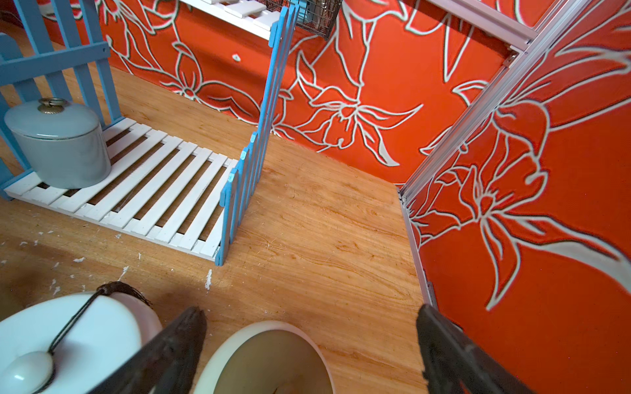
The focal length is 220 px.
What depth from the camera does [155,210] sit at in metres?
0.335

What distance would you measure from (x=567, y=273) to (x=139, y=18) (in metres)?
0.935

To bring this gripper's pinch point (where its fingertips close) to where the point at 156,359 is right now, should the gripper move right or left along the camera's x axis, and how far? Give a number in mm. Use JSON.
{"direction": "left", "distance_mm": 47}

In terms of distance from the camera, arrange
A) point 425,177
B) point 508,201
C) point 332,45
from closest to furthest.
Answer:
point 508,201 < point 332,45 < point 425,177

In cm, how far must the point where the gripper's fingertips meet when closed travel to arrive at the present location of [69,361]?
16.4

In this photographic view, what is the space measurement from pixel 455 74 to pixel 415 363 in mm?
546

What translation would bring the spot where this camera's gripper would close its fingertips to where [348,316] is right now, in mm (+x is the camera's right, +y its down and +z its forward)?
(62, 133, 254)

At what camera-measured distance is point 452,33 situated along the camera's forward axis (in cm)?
45.5

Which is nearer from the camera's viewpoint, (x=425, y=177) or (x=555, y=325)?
(x=555, y=325)

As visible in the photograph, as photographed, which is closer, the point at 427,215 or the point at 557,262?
the point at 557,262

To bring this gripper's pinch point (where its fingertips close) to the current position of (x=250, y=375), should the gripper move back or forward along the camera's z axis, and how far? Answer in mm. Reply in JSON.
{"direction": "forward", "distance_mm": 78}

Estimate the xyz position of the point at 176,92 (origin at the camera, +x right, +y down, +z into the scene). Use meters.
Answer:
(-0.378, -0.266, 0.629)

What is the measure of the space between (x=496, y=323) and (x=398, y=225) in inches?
9.44

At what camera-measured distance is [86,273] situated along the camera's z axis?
0.270m

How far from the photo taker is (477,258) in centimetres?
42.1

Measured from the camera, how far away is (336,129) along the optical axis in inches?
24.38

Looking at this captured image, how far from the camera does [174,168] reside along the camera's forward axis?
402 millimetres

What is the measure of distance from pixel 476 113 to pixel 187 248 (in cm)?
64.9

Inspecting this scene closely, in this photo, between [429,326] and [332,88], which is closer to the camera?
[429,326]

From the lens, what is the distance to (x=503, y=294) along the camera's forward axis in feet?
1.175

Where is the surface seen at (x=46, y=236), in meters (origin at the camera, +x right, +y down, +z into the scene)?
(-0.333, 0.053, 0.280)

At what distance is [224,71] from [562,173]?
0.703m

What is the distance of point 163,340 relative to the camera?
0.239ft

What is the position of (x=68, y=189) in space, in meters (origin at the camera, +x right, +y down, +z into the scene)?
(-0.340, -0.003, 0.311)

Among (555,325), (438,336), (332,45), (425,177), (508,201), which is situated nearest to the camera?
(438,336)

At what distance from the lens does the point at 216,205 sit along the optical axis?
38.7 centimetres

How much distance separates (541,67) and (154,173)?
0.737 metres
